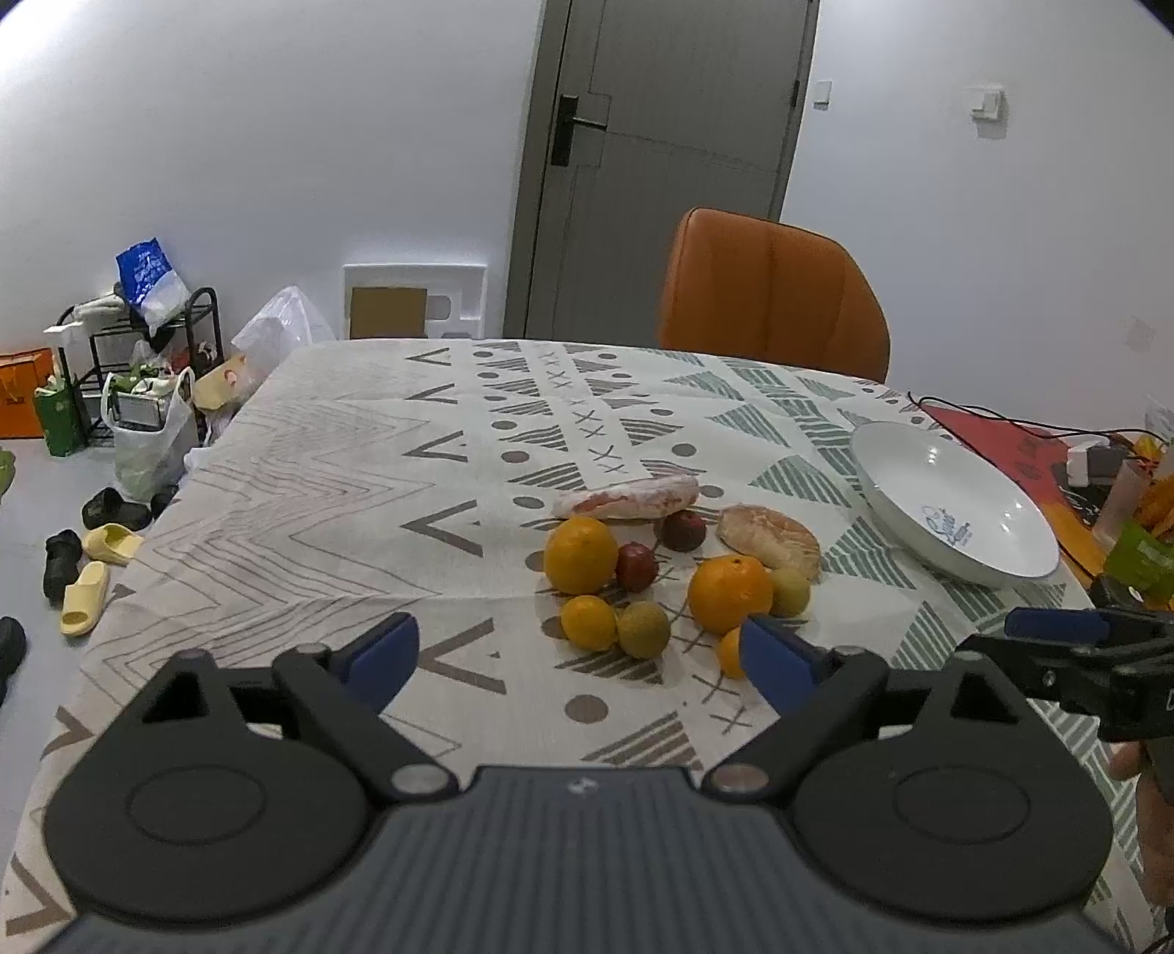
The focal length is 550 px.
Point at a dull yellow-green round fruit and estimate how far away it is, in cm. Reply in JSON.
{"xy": [642, 627], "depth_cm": 23.6}
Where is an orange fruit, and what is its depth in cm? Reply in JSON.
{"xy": [727, 588], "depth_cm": 24.9}
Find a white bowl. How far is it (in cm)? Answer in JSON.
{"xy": [952, 508], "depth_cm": 39.2}
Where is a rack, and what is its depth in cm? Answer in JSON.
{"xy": [202, 306], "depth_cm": 138.6}
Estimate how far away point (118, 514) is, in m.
1.14
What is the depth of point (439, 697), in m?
0.21
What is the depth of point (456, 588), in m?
0.26
